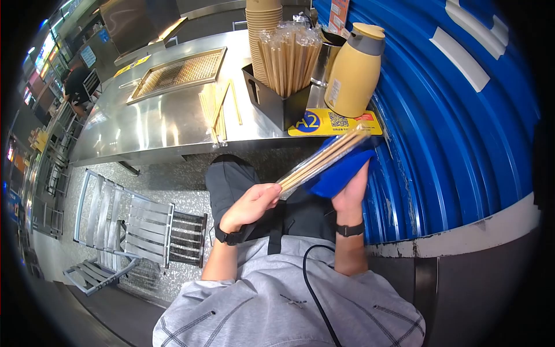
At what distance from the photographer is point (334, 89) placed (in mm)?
450

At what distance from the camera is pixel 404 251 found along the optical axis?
350 millimetres

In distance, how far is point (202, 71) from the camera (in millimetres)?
671

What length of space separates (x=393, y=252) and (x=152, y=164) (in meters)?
1.692

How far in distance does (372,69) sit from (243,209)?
0.466 meters

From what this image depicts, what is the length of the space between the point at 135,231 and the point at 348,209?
90.9 centimetres

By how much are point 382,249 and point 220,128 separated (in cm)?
65.8

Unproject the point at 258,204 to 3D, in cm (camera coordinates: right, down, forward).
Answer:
(-2.9, 7.4, 32.5)

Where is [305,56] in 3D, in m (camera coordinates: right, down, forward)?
(0.058, -0.203, 0.286)

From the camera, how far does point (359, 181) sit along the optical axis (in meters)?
0.313

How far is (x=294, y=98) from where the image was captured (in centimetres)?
40.7

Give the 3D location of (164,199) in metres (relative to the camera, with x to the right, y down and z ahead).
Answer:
(-0.825, 0.261, 1.126)

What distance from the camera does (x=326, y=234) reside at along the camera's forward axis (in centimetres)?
49.4

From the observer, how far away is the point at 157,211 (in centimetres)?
67.2

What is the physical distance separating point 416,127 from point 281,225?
1.499 feet

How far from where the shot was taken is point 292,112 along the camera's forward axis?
452 millimetres

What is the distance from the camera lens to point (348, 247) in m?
0.339
